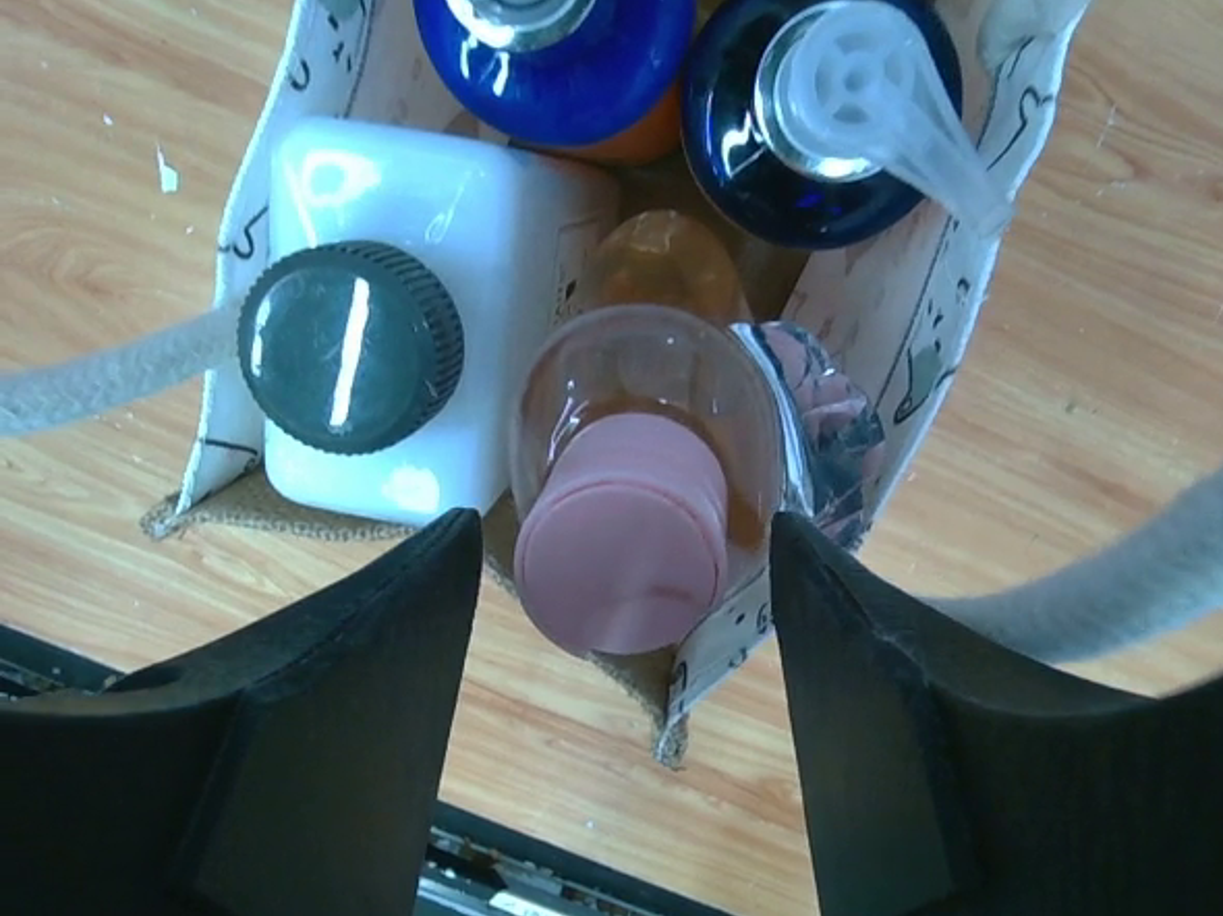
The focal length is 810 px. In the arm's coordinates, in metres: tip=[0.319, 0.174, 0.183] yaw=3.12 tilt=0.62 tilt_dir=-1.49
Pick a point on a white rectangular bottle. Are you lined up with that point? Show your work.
White rectangular bottle: at (446, 191)
Spot straight below the gripper: (622, 531)
Gap right in the picture: about -0.030 m
Gap up in the picture: about 0.061 m
Picture right, in the arm's axes = (cos(yaw), sin(yaw)) = (cos(3.12), sin(3.12)) = (-1.000, 0.022)
Picture up, in the arm's axes = (-sin(yaw), cos(yaw)) = (-0.022, -1.000)
Move = gap right * picture right + gap up * picture up = -0.030 * (-1.000, 0.022) + 0.061 * (-0.022, -1.000) = (0.029, -0.062) m
Target = tip + move = (0.319, 0.174) + (0.029, -0.062) = (0.348, 0.112) m
Distance to move = sqrt(0.029^2 + (-0.062)^2) = 0.068 m
Lined up (within 0.02 m)? 0.068 >= 0.02, so no
